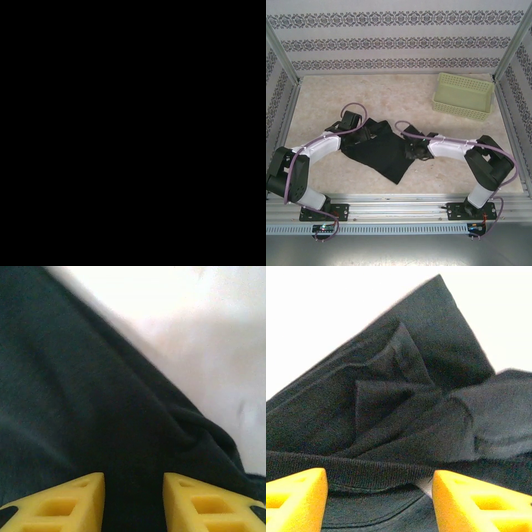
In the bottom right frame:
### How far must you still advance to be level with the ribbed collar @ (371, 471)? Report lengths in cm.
0.5 cm

